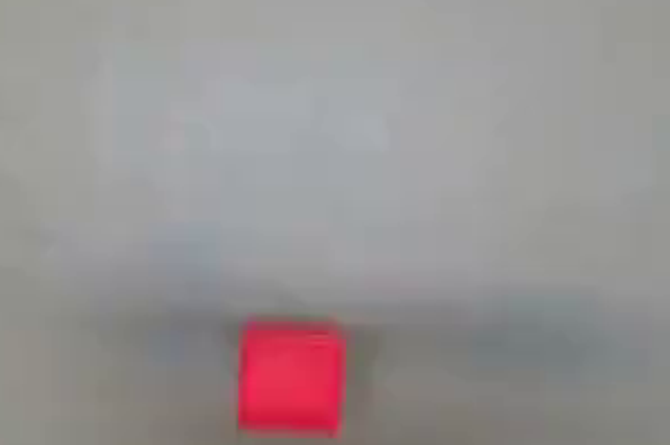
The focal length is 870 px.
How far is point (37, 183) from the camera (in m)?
0.521
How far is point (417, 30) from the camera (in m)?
0.507
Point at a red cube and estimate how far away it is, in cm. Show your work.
Pixel: (293, 360)
Endpoints: (238, 374), (341, 380)
Span in the image = sqrt((341 - 238)^2 + (380 - 374)^2) = 103 px
Actual span ≈ 5.1 cm
Distance from the camera = focal length * actual span / span in the image = 870 * 5.1 / 103 = 43.1 cm
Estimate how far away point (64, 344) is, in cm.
52.7
